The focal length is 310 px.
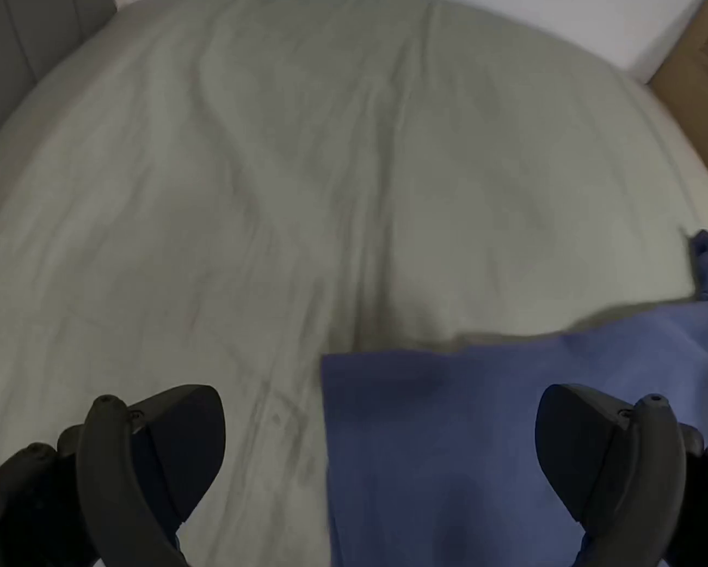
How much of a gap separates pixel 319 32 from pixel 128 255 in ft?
1.10

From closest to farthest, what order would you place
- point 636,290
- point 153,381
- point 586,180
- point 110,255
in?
1. point 153,381
2. point 110,255
3. point 636,290
4. point 586,180

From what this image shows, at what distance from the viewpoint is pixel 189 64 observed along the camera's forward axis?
0.25 metres

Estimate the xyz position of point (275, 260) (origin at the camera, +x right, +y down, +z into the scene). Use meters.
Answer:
(-0.044, -0.012, 0.171)

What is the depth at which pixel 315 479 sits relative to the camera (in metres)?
0.13

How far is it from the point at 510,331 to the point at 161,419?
0.17 meters

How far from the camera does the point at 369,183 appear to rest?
0.657 ft

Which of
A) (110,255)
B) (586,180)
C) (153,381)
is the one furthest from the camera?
(586,180)

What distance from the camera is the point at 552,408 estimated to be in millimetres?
81

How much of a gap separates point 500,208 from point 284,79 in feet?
0.74

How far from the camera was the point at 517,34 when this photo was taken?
1.342 feet

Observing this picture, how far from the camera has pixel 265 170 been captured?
197 mm

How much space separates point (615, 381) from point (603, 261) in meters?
0.10

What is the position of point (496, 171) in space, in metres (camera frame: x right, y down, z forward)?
(0.115, -0.089, 0.221)

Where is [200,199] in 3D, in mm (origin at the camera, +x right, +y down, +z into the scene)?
(-102, -53, 183)

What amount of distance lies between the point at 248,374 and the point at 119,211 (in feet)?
0.48

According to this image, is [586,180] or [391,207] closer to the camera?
[391,207]

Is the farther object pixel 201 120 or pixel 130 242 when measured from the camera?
pixel 201 120

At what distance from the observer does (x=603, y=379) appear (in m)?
0.15

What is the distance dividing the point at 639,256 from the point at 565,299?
0.13 meters

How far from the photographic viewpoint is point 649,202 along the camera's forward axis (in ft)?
0.80

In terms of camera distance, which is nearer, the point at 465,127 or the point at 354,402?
the point at 354,402

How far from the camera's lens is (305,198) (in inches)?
7.50
